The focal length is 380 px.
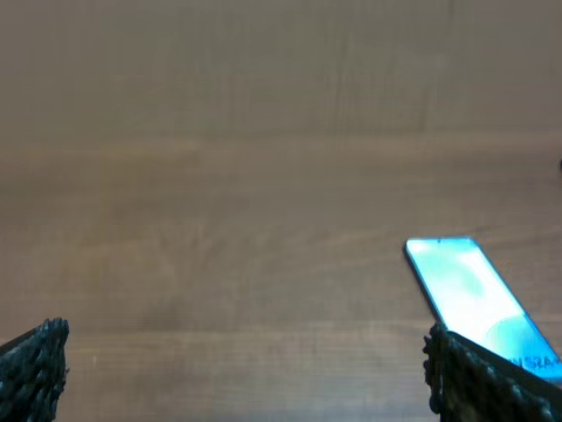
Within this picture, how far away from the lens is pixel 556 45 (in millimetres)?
603

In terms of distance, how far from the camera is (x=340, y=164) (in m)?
0.557

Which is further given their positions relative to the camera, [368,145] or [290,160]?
[368,145]

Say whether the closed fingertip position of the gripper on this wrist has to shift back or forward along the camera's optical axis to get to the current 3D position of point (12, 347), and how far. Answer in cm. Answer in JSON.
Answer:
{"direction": "back", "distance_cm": 2.2}

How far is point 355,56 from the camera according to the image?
578 mm

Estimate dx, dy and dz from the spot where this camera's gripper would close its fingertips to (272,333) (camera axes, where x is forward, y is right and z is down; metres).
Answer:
(0.230, 0.001, 0.070)

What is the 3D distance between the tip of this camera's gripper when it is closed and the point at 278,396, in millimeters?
213

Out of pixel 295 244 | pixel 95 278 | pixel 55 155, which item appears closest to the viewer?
pixel 95 278

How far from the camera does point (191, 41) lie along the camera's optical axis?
1.767ft

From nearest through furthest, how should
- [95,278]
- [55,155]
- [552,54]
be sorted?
[95,278] < [55,155] < [552,54]

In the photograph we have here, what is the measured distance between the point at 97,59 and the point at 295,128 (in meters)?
0.319

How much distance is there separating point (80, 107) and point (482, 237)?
0.585 m

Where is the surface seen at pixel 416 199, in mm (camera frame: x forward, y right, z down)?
(490, 168, -14)

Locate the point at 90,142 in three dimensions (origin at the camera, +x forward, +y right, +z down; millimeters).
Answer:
(600, -313, -113)

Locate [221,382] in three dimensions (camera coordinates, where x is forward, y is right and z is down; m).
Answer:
(0.287, -0.046, 0.131)

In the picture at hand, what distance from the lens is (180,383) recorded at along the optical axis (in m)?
0.284

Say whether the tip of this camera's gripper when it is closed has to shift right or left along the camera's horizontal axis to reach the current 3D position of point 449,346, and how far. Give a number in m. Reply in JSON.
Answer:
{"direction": "right", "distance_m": 0.048}

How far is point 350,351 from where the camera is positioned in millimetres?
315

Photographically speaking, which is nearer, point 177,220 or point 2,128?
point 177,220

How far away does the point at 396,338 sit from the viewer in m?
0.326

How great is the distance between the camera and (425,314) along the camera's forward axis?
0.347 m

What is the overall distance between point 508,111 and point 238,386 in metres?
0.626

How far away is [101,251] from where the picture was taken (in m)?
0.396

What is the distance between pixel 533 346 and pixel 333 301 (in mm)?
159

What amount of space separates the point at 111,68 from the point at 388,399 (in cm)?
54.7

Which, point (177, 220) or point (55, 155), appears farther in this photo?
point (55, 155)

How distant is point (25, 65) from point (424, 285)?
606 mm
